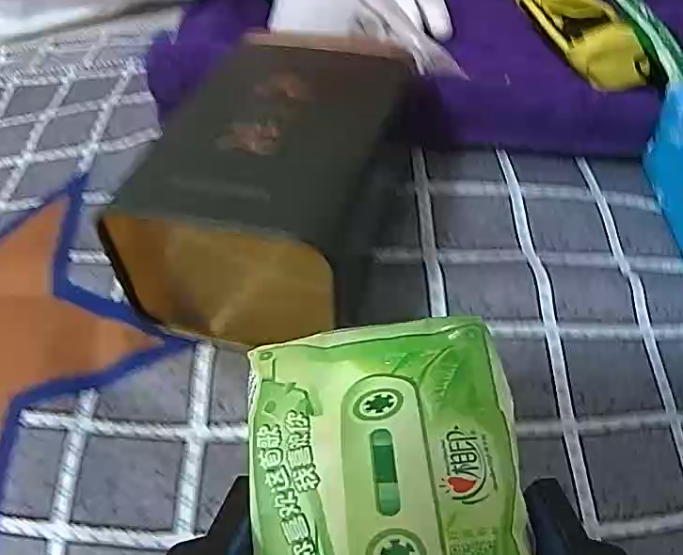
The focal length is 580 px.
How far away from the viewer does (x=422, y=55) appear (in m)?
0.255

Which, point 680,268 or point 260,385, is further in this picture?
point 680,268

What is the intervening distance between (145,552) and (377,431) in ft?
0.332

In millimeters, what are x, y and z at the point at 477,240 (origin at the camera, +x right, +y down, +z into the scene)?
(57, -16, 239)

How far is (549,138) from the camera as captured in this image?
0.266m

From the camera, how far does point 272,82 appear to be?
0.205 metres

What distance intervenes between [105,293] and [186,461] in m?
0.083

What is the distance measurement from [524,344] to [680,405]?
0.066 m

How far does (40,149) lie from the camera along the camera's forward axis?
0.286 metres

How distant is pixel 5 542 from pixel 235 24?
28.2cm

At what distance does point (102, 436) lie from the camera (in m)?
0.181

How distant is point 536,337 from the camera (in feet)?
0.678

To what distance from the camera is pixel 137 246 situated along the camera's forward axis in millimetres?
175

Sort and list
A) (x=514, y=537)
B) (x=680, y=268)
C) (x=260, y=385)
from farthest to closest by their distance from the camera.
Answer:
(x=680, y=268) → (x=260, y=385) → (x=514, y=537)

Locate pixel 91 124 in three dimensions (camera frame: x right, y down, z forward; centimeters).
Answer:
(-14.1, -8.8, 29.7)

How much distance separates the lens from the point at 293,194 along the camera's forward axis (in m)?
0.165

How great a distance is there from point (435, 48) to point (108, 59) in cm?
21.4

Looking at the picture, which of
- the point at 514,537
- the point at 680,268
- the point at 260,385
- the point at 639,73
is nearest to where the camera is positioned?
the point at 514,537

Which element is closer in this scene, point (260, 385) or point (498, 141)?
point (260, 385)

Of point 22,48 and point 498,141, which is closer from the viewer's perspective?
point 498,141

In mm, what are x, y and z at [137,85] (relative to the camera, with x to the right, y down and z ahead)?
(-122, -116, 318)

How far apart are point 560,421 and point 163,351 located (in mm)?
144

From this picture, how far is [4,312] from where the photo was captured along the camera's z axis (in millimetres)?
215
